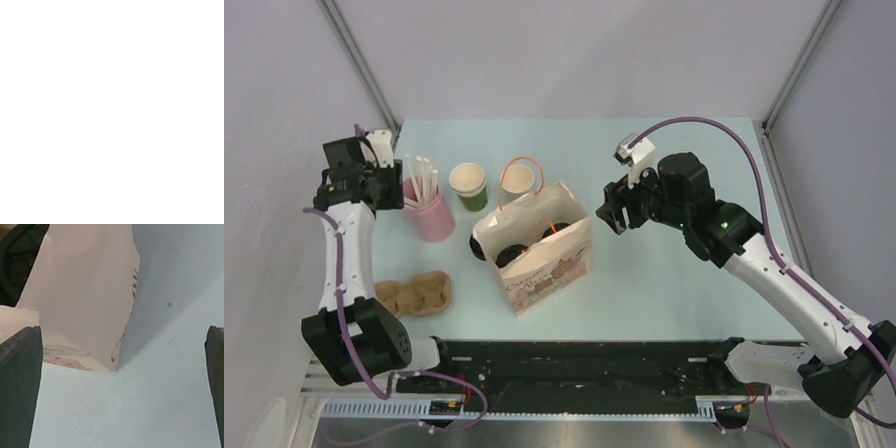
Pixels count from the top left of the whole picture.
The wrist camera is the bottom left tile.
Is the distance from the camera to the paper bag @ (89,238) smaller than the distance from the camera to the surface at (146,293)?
Yes
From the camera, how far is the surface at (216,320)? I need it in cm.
42.2 cm
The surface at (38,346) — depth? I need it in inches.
5.7 in
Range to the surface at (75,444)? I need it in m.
0.424 m
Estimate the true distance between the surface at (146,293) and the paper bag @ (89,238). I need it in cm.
23.6 cm
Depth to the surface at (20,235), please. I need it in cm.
30.9 cm
